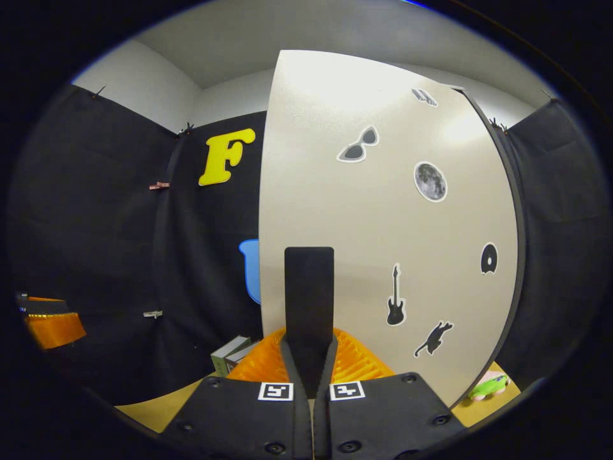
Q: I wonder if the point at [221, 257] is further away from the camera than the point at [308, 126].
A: yes
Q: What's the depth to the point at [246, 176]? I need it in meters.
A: 0.677
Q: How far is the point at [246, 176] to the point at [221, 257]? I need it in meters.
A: 0.330
